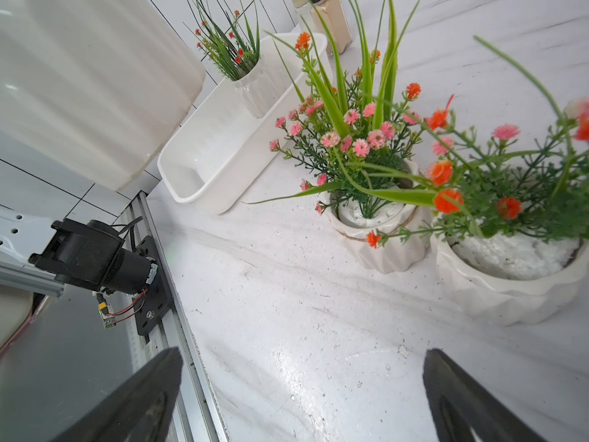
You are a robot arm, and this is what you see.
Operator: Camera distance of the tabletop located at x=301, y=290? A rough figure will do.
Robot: Approx. 29 centimetres
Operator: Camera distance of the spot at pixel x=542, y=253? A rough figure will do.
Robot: Approx. 15 centimetres
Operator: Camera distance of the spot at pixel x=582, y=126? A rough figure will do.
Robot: Approx. 8 centimetres
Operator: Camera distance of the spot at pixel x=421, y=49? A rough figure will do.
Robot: Approx. 37 centimetres
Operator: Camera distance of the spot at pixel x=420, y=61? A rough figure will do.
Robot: Approx. 36 centimetres
